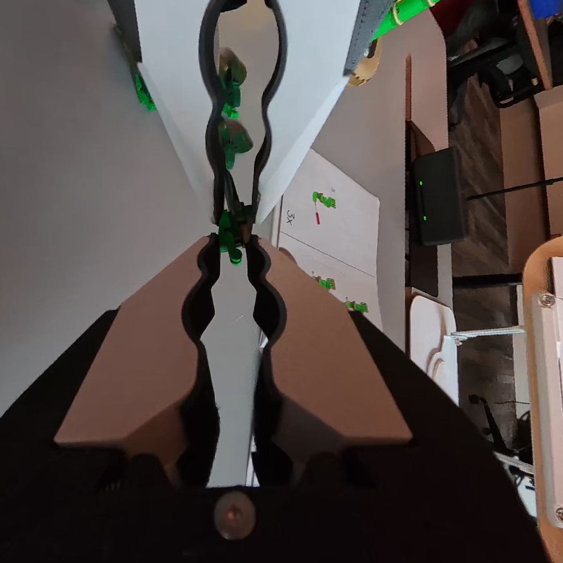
[INFO] farther from camera (the open instruction booklet at (330, 226) vs the surface at (196, 79)): open instruction booklet at (330, 226)
[INFO] farther from camera (the surface at (539, 226) vs the surface at (68, 148)): surface at (539, 226)
[INFO] farther from camera (the surface at (10, 115) vs the surface at (79, 551)): surface at (10, 115)
[INFO] farther from camera (the surface at (325, 341) vs the surface at (252, 169)): surface at (252, 169)
[INFO] d(the open instruction booklet at (330, 226), the surface at (252, 169)) (millimeters): 111
